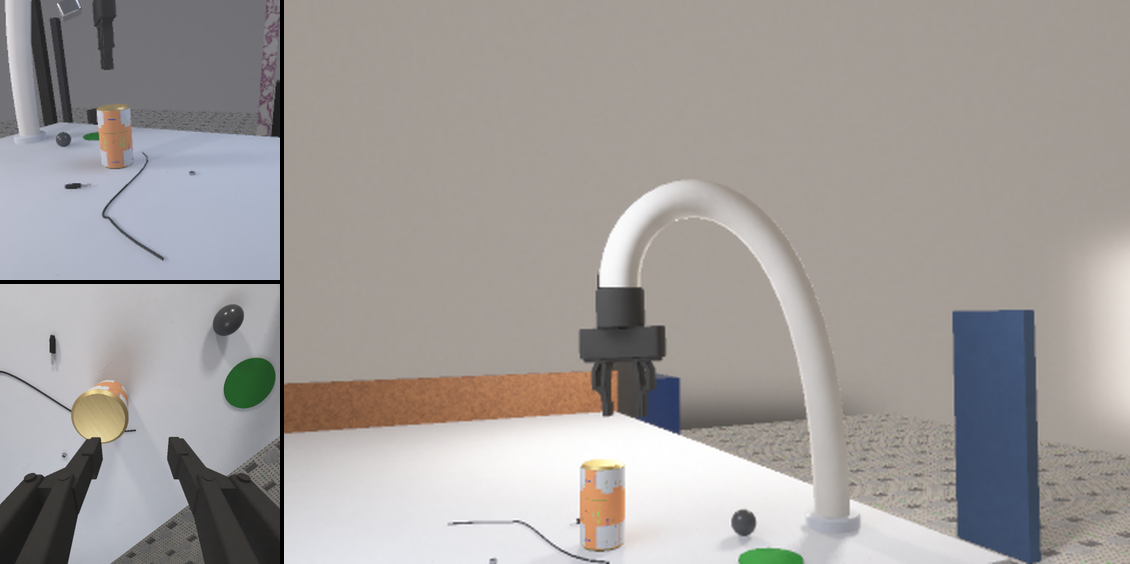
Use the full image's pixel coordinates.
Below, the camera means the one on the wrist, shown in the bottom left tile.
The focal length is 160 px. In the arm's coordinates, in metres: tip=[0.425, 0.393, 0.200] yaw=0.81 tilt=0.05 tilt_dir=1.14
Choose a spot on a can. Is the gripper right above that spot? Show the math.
Can: at (101, 412)
Spot straight below the gripper: (129, 396)
Gap right in the image ≈ -0.034 m
Gap up in the image ≈ 0.006 m, ignoring height (the point only appears below the landing spot because of the viewpoint)
Image right, in the arm's axes = (cos(yaw), sin(yaw)) = (cos(0.81), sin(0.81)) = (0.689, 0.724)
Image up, in the arm's axes = (-sin(yaw), cos(yaw)) = (-0.724, 0.689)
Move = gap right * image right + gap up * image up = -0.034 * (0.689, 0.724) + 0.006 * (-0.724, 0.689) = (-0.028, -0.020) m
Target = tip + move = (0.425, 0.393) + (-0.028, -0.020) = (0.397, 0.373) m
Distance to move = sqrt((-0.028)^2 + (-0.020)^2) = 0.034 m
Lined up (within 0.02 m)? 0.034 >= 0.02, so no
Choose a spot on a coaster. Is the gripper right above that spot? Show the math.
Coaster: at (249, 383)
Spot straight below the gripper: (129, 396)
Gap right in the image ≈ 0.216 m
Gap up in the image ≈ 0.022 m
Image right, in the arm's axes = (cos(yaw), sin(yaw)) = (cos(0.81), sin(0.81)) = (0.689, 0.724)
Image up, in the arm's axes = (-sin(yaw), cos(yaw)) = (-0.724, 0.689)
Move = gap right * image right + gap up * image up = 0.216 * (0.689, 0.724) + 0.022 * (-0.724, 0.689) = (0.133, 0.172) m
Target = tip + move = (0.425, 0.393) + (0.133, 0.172) = (0.558, 0.565) m
Distance to move = sqrt(0.133^2 + 0.172^2) = 0.217 m
Lined up (within 0.02 m)? 0.217 >= 0.02, so no
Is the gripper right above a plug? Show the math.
Plug: at (52, 347)
Spot straight below the gripper: (129, 396)
Gap right in the image ≈ -0.123 m
Gap up in the image ≈ 0.083 m
Image right, in the arm's axes = (cos(yaw), sin(yaw)) = (cos(0.81), sin(0.81)) = (0.689, 0.724)
Image up, in the arm's axes = (-sin(yaw), cos(yaw)) = (-0.724, 0.689)
Move = gap right * image right + gap up * image up = -0.123 * (0.689, 0.724) + 0.083 * (-0.724, 0.689) = (-0.145, -0.032) m
Target = tip + move = (0.425, 0.393) + (-0.145, -0.032) = (0.280, 0.361) m
Distance to move = sqrt((-0.145)^2 + (-0.032)^2) = 0.148 m
Lined up (within 0.02 m)? 0.148 >= 0.02, so no
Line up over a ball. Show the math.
Ball: at (228, 320)
Spot straight below the gripper: (129, 396)
Gap right in the image ≈ 0.138 m
Gap up in the image ≈ 0.112 m
Image right, in the arm's axes = (cos(yaw), sin(yaw)) = (cos(0.81), sin(0.81)) = (0.689, 0.724)
Image up, in the arm's axes = (-sin(yaw), cos(yaw)) = (-0.724, 0.689)
Move = gap right * image right + gap up * image up = 0.138 * (0.689, 0.724) + 0.112 * (-0.724, 0.689) = (0.014, 0.177) m
Target = tip + move = (0.425, 0.393) + (0.014, 0.177) = (0.439, 0.570) m
Distance to move = sqrt(0.014^2 + 0.177^2) = 0.178 m
Already lined up (within 0.02 m)? 0.178 >= 0.02, so no
